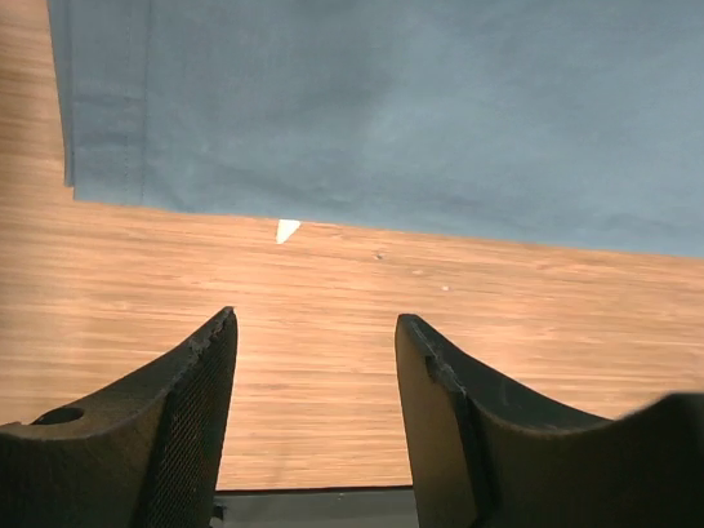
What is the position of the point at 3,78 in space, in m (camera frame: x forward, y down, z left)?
(0.162, -0.062, 0.116)

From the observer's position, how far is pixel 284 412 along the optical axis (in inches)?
11.91

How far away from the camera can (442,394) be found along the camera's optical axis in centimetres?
9.4

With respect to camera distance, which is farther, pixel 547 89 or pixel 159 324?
pixel 159 324

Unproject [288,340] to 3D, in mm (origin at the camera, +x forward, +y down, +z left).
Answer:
(265, 40, 34)

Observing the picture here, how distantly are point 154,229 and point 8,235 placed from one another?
5.7cm

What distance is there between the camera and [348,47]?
0.177m

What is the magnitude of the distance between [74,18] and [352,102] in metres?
0.097

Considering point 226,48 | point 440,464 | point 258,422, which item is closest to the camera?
point 440,464

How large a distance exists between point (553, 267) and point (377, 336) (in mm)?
99

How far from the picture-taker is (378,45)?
0.179 m

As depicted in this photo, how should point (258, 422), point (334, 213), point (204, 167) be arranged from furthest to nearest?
point (258, 422) > point (334, 213) > point (204, 167)

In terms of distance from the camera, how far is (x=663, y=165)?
23.1 centimetres

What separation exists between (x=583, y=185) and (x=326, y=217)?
117mm

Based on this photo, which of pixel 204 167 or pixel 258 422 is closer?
pixel 204 167

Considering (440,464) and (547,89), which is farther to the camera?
(547,89)

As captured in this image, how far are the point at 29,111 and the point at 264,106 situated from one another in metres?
0.082

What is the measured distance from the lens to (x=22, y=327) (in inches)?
8.97

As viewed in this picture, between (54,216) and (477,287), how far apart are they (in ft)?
0.655

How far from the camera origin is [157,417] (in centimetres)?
7.5

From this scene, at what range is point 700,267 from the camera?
0.288m

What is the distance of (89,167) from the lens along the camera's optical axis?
170 mm

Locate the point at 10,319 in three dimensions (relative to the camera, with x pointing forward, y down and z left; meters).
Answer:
(0.224, 0.025, 0.156)
